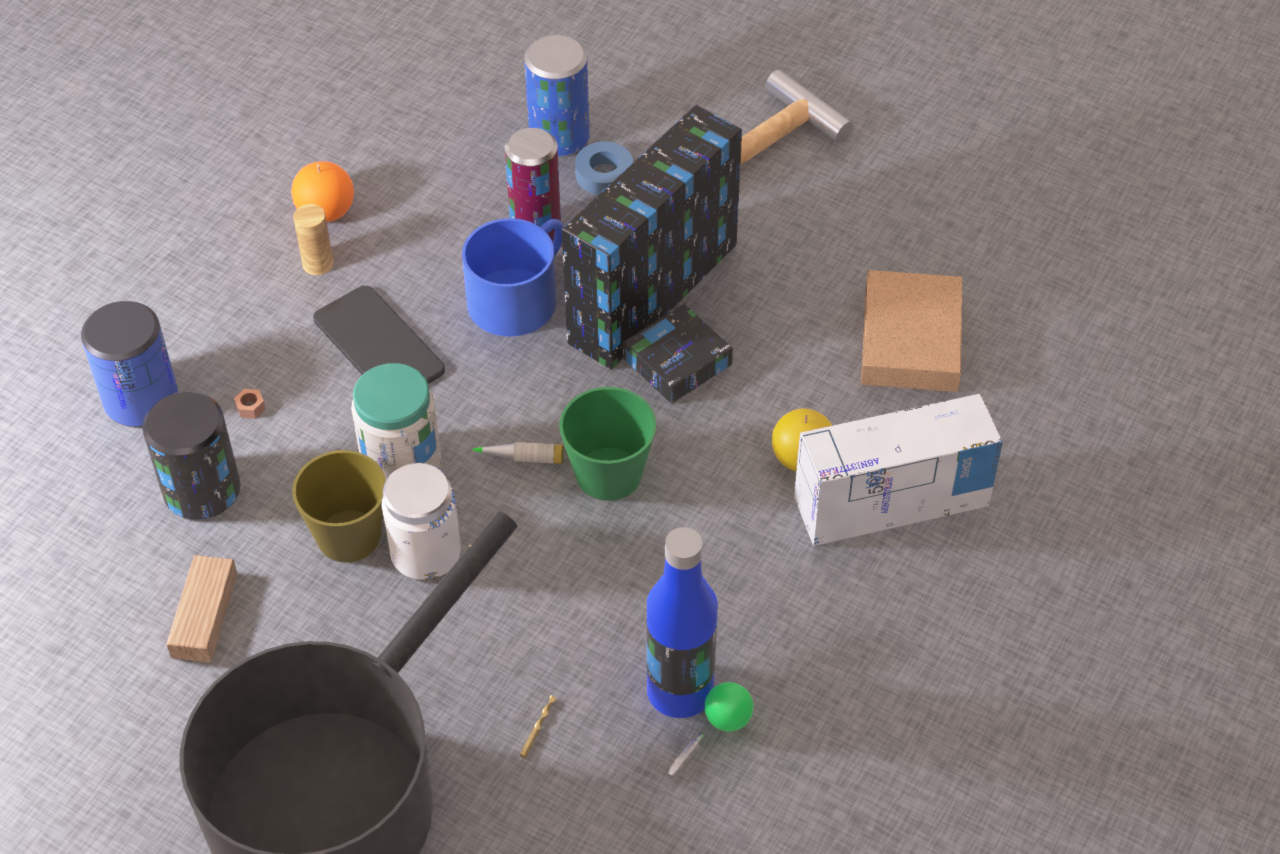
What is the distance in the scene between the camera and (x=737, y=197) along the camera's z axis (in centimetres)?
216.8

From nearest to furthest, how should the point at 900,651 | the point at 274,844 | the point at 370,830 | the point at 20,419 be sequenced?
the point at 370,830, the point at 274,844, the point at 900,651, the point at 20,419

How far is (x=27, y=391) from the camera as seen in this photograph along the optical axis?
2.113 meters

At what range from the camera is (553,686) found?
75.04 inches

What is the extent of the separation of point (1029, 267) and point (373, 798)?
0.882m

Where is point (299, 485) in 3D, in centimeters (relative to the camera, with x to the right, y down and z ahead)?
(-31.2, 5.4, 195.4)

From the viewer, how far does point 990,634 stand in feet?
6.358

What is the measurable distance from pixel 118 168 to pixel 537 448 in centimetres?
60.9

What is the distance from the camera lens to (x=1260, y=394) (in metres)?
2.107

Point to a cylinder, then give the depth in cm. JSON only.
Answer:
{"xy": [313, 239], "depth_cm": 216.2}

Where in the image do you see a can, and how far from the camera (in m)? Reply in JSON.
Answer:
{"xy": [128, 360], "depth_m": 2.003}

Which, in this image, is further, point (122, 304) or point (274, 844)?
point (122, 304)

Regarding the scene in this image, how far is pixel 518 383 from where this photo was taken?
2118 millimetres

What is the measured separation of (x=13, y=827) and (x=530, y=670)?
464mm

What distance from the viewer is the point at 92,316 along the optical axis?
6.652 ft

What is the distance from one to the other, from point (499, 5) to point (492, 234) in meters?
0.418

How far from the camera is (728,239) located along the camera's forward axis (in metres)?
2.203

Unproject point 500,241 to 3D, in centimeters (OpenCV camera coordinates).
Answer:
(-14.2, -18.9, 217.0)

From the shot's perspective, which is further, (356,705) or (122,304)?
(122,304)
